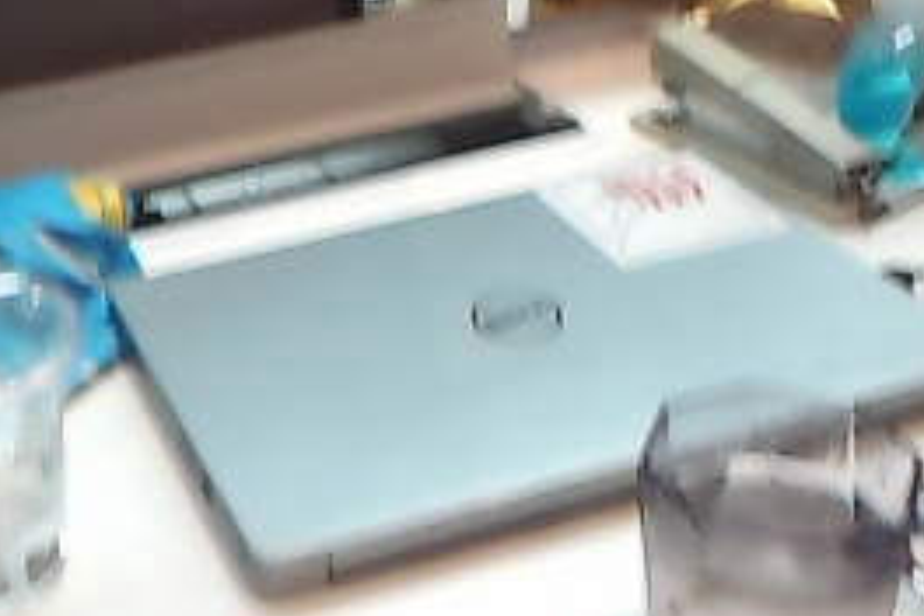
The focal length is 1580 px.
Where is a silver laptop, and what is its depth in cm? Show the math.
Location: (386, 393)
Edge pixels: (182, 441), (889, 286)
Span in the image = sqrt((889 - 182)**2 + (441 - 286)**2) = 724 px
Physical span ~ 32.4 cm
Depth = focal length * physical span / span in the image = 1580 * 32.4 / 724 = 70.7 cm
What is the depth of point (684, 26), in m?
0.889
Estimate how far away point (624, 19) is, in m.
1.041
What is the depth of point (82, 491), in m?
0.652
